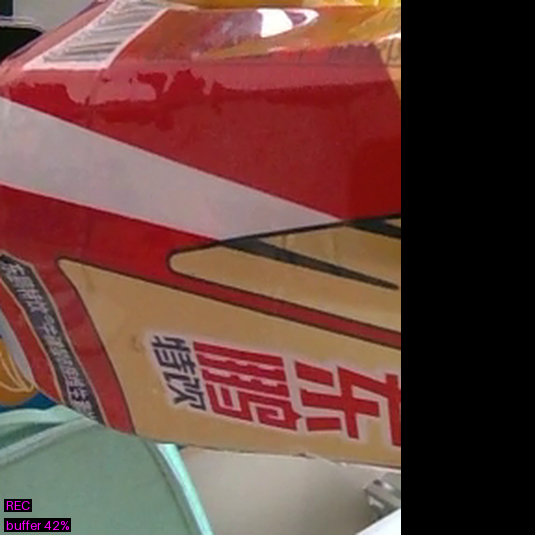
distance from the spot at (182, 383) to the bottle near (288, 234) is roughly 25 mm
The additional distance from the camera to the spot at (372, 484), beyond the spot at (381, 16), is 663 mm.
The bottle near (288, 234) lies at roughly 66 mm from the camera.
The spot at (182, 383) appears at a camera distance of 83 mm.
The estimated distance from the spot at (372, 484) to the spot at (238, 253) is 726 mm.
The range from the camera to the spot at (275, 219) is 66 mm.
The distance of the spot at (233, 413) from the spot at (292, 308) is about 20 mm.
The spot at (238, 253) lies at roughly 68 mm from the camera.
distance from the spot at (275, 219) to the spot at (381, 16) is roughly 27 mm
